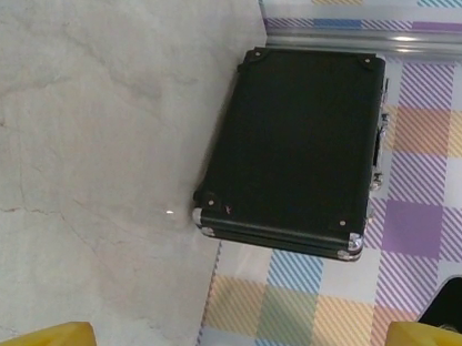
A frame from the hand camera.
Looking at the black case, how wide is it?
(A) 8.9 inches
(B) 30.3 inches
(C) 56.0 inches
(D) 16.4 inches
A
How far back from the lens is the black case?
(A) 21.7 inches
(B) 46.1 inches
A
